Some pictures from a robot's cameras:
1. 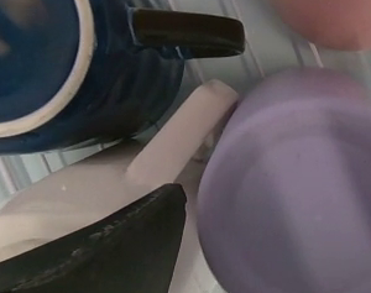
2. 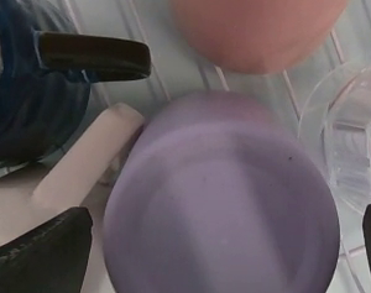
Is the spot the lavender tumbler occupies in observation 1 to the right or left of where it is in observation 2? Right
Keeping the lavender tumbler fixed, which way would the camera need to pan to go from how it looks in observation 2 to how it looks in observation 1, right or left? Left
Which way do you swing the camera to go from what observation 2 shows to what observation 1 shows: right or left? Left
